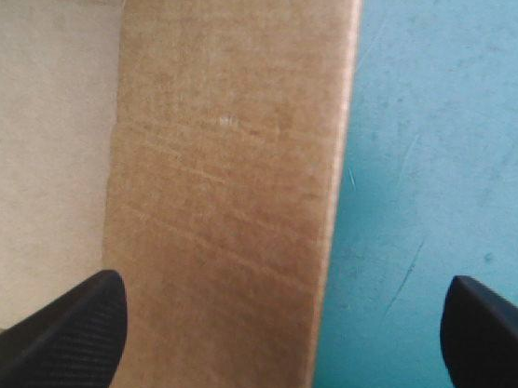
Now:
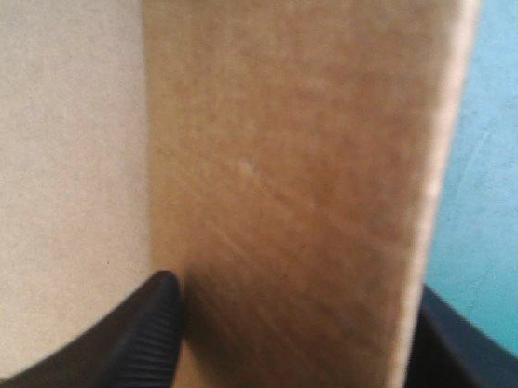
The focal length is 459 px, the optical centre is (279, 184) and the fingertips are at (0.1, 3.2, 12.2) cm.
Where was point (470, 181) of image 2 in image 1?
[407, 172]
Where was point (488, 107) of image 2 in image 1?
[418, 118]
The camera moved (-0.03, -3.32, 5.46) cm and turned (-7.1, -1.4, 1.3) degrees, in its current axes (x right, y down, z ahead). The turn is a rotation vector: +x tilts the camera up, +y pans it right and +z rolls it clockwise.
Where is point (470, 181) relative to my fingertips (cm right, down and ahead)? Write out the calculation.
Same point in image 1: (407, 172)
Lens distortion: small
Corrected for the turn = (407, 172) rotated by (7.1, 1.4, -1.3) degrees = (420, 111)
Disparity in y = 111 − 181 = -70 px
Pixels from centre = 111 − 184 = -73 px
Depth = (focal length × move down − pixels from centre × move ahead) / disparity = (459 × (-3.32) − (-73) × 5.46) / (-70) = (-1523.88 − (-398.58)) / (-70) = -1125.3 / (-70) = 16.1 cm
Right of the camera = (x − centre x) × depth / focal length = (470 − 279) × 16.1 / 459 = 6.7 cm
Down from the camera = (y − centre y) × depth / focal length = (181 − 184) × 16.1 / 459 = -0.1 cm
From the fingertips = (right, down, depth) − fingertips = (6.7, -0.1, 16.1) − (0.1, 3.2, 12.2) = (6.6, -3.3, 3.9) cm
Between the fingers? no
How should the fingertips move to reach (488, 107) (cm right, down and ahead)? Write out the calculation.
Same point in image 1: (418, 118)
Lens distortion: small
Corrected for the turn = (418, 118) rotated by (7.1, 1.4, -1.3) degrees = (432, 54)
Disparity in x = 432 − 488 = -56 px
Pixels from centre = 432 − 279 = 153 px
Depth = (focal length × move right − pixels from centre × move ahead) / disparity = (459 × (-0.03) − 153 × 5.46) / (-56) = (-13.77 − 835.38) / (-56) = -849.15 / (-56) = 15.2 cm
Right of the camera = (x − centre x) × depth / focal length = (488 − 279) × 15.2 / 459 = 6.9 cm
Down from the camera = (y − centre y) × depth / focal length = (107 − 184) × 15.2 / 459 = -2.5 cm
From the fingertips = (right, down, depth) − fingertips = (6.9, -2.5, 15.2) − (0.1, 3.2, 12.2) = (6.8, -5.7, 3.0) cm
Between the fingers? no
